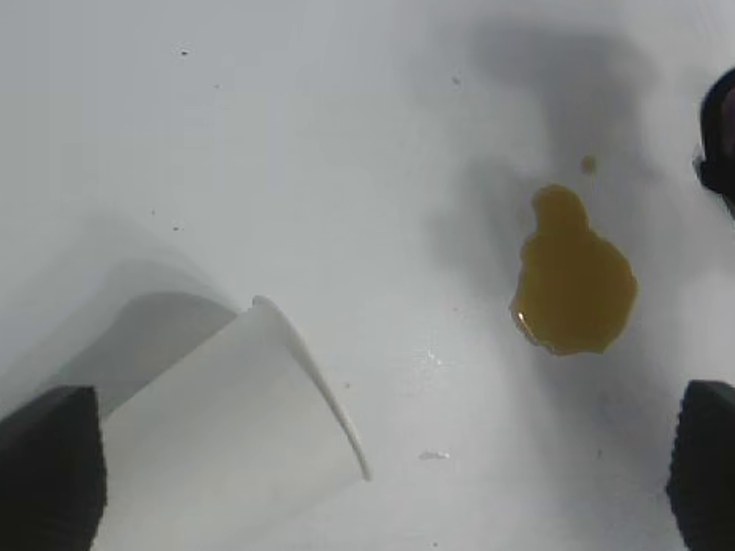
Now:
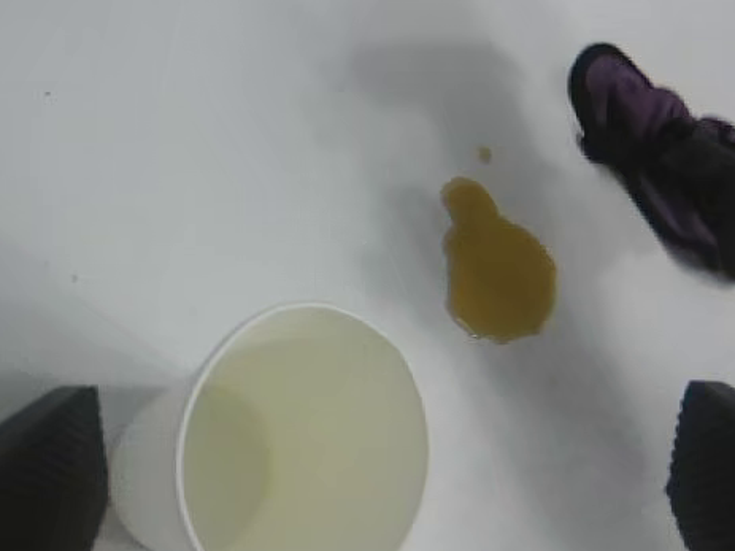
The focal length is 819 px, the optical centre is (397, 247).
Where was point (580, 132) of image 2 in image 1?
[701, 156]
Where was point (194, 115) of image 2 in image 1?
[310, 94]
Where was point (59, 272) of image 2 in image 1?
[162, 224]
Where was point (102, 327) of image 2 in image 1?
[189, 278]
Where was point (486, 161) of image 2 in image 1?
[589, 171]
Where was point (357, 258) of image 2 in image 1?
[435, 250]
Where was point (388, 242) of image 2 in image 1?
[468, 239]
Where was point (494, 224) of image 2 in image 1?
[582, 237]
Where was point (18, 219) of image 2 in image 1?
[136, 172]
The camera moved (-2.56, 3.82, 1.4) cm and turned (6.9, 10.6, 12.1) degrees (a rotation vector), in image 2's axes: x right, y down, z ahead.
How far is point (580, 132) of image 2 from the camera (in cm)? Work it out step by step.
Same point in image 1: (701, 156)
Lens distortion: small
Without the rotation = (701, 156) rotated by (-6.9, -10.6, -12.1) degrees = (523, 214)
Disparity in y = 214 - 132 = 82 px
Pixels from centre = 214 - 247 = -33 px
Depth = (focal length * move down - pixels from centre * move ahead) / disparity = (819 * 3.82 - (-33) * 1.4) / 82 = (3128.58 - (-46.2)) / 82 = 3174.78 / 82 = 38.7 cm
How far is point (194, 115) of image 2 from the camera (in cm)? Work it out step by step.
Same point in image 1: (310, 94)
Lens distortion: small
Without the rotation = (310, 94) rotated by (-6.9, -10.6, -12.1) degrees = (134, 228)
Disparity in y = 228 - 115 = 113 px
Pixels from centre = 228 - 247 = -19 px
Depth = (focal length * move down - pixels from centre * move ahead) / disparity = (819 * 3.82 - (-19) * 1.4) / 113 = (3128.58 - (-26.6)) / 113 = 3155.18 / 113 = 27.9 cm
